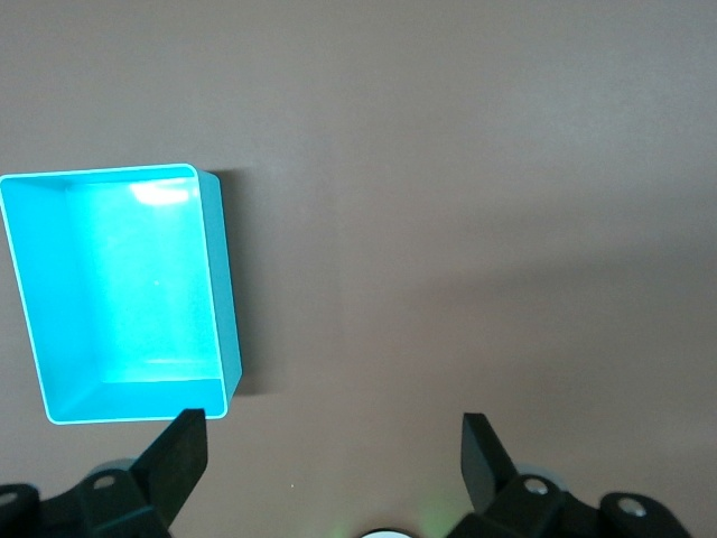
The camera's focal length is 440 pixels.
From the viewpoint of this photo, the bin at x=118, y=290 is 632 mm away.
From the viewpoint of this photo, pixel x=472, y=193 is 595 mm away.
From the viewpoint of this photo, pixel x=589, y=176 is 588 mm away.
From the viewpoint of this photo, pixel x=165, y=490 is 121 mm away.
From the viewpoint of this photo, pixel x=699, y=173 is 585 mm away.
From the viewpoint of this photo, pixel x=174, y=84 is 574 mm away.
